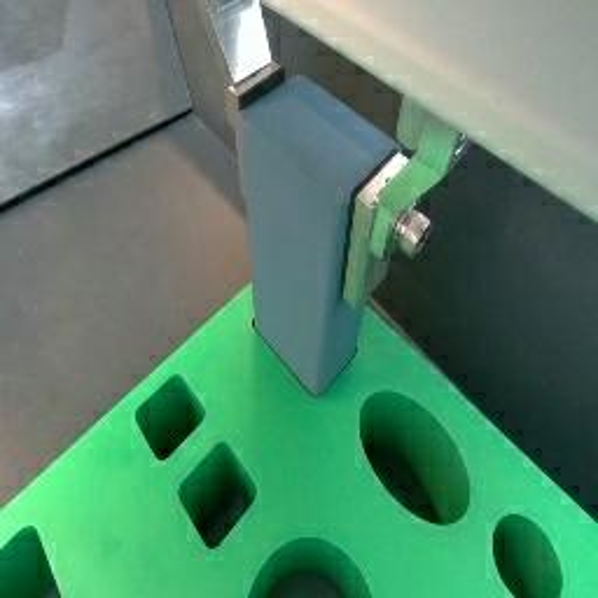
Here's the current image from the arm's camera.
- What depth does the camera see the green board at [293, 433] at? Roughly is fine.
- 0.17 meters
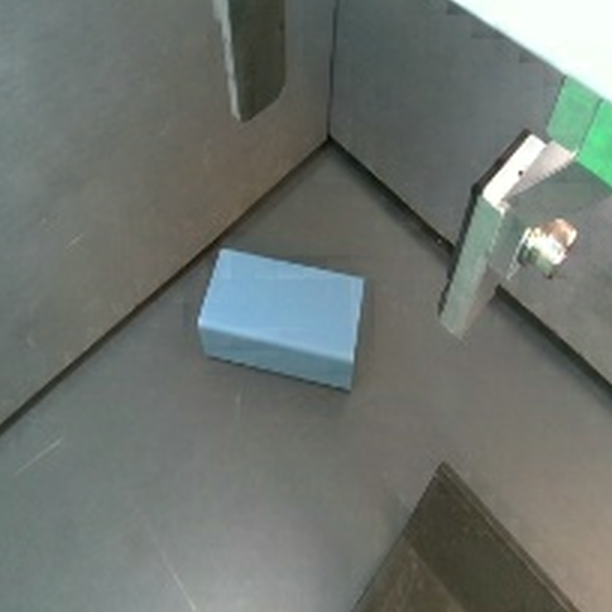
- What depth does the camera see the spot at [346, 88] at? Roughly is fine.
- 0.39 meters
